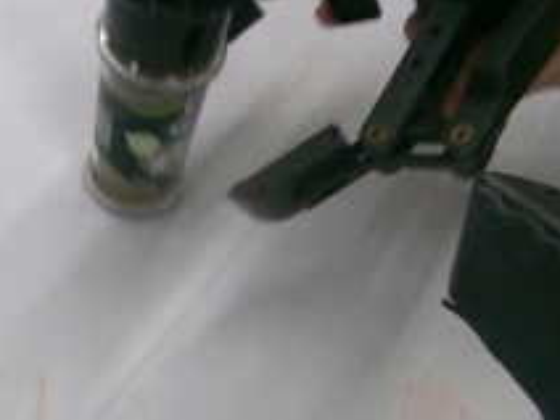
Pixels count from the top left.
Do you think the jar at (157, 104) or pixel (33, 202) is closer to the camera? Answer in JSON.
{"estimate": "jar at (157, 104)"}
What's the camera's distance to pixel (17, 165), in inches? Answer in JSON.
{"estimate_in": 9.0}
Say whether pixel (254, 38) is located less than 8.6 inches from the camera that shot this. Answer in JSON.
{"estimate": false}
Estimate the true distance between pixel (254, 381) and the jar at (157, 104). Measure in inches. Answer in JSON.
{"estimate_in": 4.2}
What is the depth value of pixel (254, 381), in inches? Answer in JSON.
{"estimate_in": 8.3}
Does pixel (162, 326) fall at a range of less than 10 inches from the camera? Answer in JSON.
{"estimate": true}
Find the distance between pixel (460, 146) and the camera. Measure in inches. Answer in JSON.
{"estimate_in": 6.7}
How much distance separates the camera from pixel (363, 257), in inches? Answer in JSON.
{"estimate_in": 10.3}
